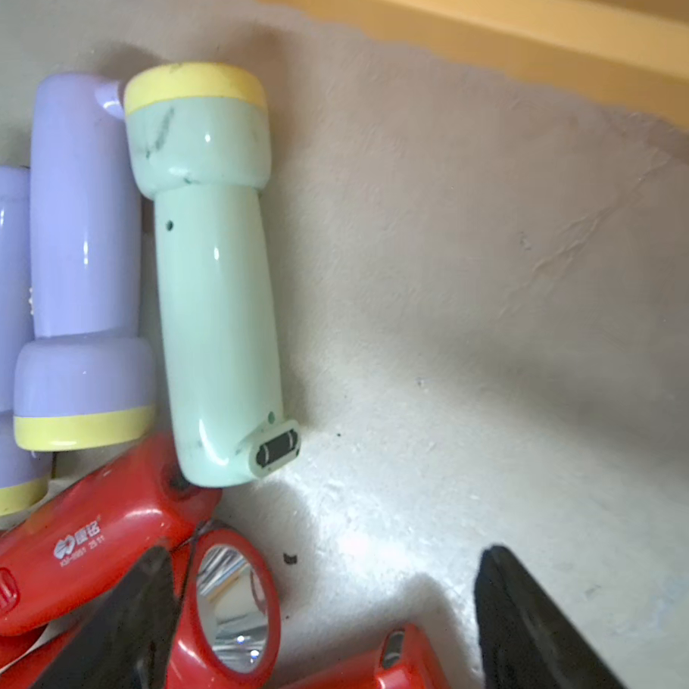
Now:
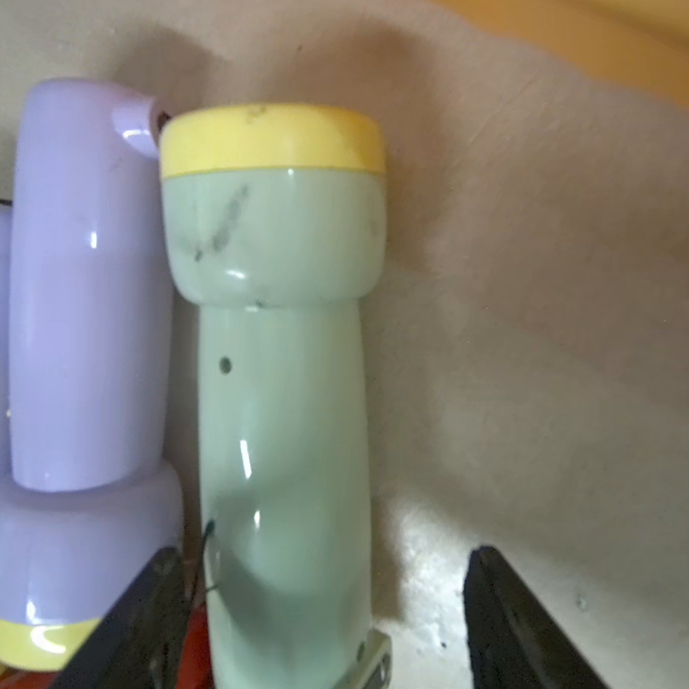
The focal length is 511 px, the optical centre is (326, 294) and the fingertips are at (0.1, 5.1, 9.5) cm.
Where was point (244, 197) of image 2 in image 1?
[171, 114]
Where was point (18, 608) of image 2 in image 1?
[45, 408]
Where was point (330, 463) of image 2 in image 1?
[243, 285]
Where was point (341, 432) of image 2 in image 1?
[248, 268]
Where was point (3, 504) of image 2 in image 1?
[31, 347]
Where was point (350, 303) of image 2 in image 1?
[251, 191]
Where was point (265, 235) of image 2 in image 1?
[187, 137]
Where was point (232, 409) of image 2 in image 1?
[176, 253]
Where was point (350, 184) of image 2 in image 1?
[237, 107]
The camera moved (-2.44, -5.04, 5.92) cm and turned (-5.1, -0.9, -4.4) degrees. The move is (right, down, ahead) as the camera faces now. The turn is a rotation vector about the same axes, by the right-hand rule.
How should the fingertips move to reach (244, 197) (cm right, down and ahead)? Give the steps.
In image 1: (171, 114)
Lens distortion: small, but non-square pixels can throw off triangulation
Depth ≈ 9.0 cm
Right of the camera = (x - centre x) · depth / focal length = (244 - 326) · 9.0 / 511 = -1.4 cm
Down from the camera = (y - centre y) · depth / focal length = (197 - 294) · 9.0 / 511 = -1.7 cm
From the fingertips = (right, down, depth) - fingertips = (-1.4, -1.7, 9.0) - (0.1, 5.1, 9.5) = (-1.5, -6.8, -0.5) cm
Between the fingers? no
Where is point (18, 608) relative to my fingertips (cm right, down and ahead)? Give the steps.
In image 1: (45, 408)
Lens distortion: small
Corrected for the turn = (45, 408) rotated by (5.1, 0.9, 4.4) degrees = (53, 339)
Shift in y = 339 - 608 = -269 px
Pixels from centre = 339 - 294 = 45 px
Depth = (focal length · move down - pixels from centre · move ahead) / shift = (511 · (-5.04) - 45 · 5.92) / (-269) = (-2575.44 - 266.4) / (-269) = -2841.84 / (-269) = 10.6 cm
Right of the camera ≈ -6.4 cm
Down from the camera ≈ 6.1 cm
From the fingertips = (right, down, depth) - fingertips = (-6.4, 6.1, 10.6) - (0.1, 5.1, 9.5) = (-6.5, 1.0, 1.1) cm
Between the fingers? no
